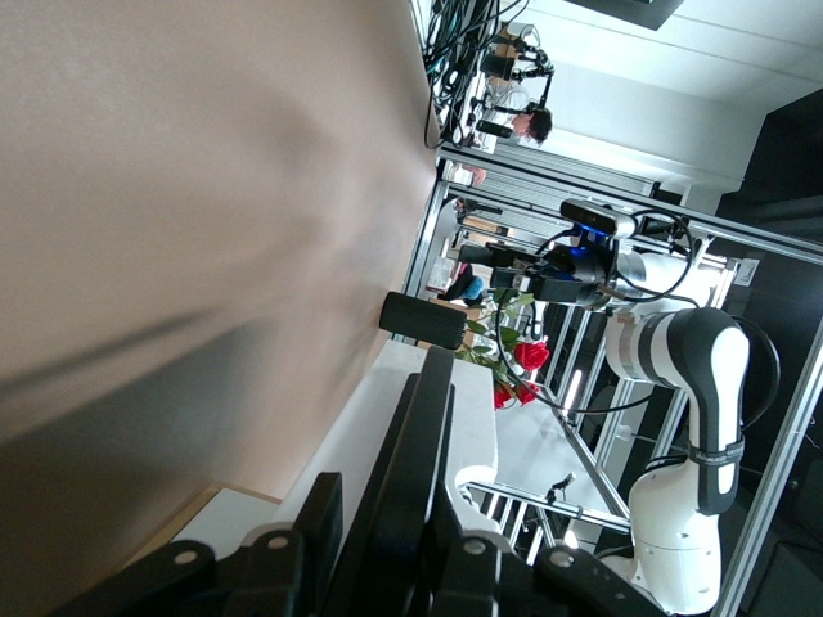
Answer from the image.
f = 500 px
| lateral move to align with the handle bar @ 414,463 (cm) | right: 1.0 |
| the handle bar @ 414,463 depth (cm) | 15.1 |
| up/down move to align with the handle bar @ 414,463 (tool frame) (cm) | up: 1.8 |
